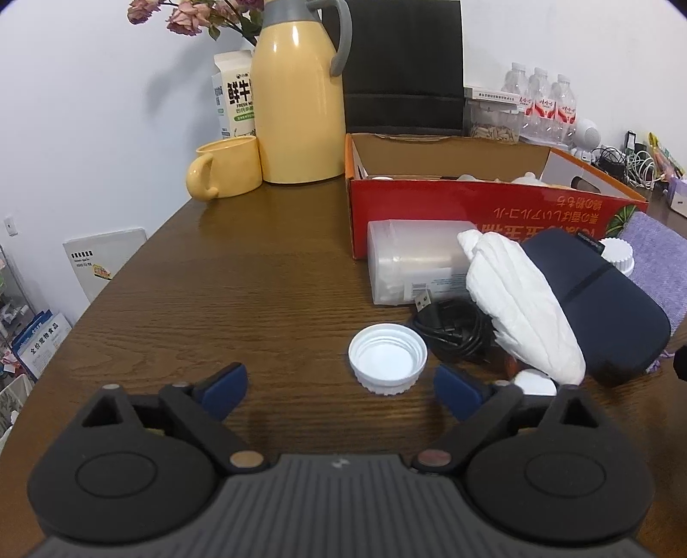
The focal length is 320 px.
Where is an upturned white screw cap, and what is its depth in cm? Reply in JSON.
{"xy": [387, 358], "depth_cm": 16.1}
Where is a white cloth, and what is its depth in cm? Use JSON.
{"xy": [515, 300], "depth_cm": 15.4}
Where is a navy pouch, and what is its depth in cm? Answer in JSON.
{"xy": [601, 300], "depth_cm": 15.6}
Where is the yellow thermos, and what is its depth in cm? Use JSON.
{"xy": [296, 107], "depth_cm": 38.7}
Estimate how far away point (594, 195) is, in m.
0.214
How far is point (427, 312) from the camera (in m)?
0.186
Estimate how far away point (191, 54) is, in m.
0.525
